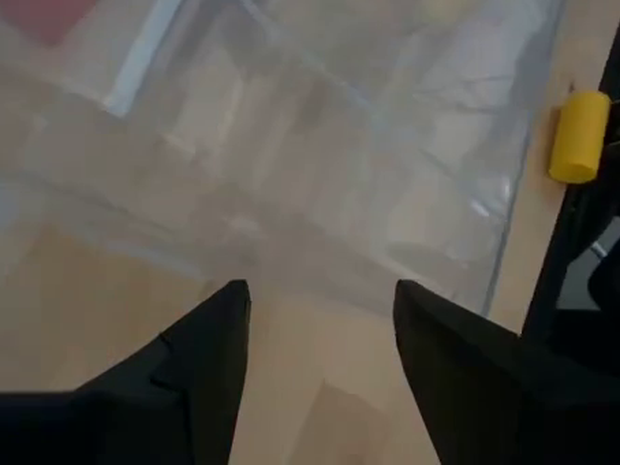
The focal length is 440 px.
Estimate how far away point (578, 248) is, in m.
0.327
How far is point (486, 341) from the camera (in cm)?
7.3
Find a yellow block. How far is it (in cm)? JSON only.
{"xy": [576, 149], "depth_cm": 31.5}
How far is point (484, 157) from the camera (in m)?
0.320
